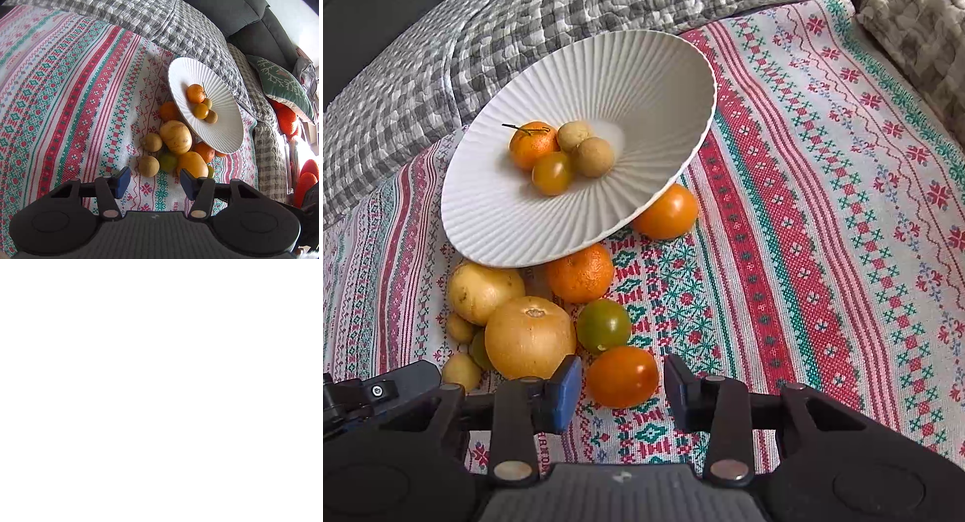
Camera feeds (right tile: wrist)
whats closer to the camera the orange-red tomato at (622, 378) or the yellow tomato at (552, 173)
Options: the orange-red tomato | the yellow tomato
the orange-red tomato
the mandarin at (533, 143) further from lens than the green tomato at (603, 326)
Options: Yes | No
Yes
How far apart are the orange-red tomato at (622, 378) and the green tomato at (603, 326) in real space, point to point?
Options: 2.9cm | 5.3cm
2.9cm
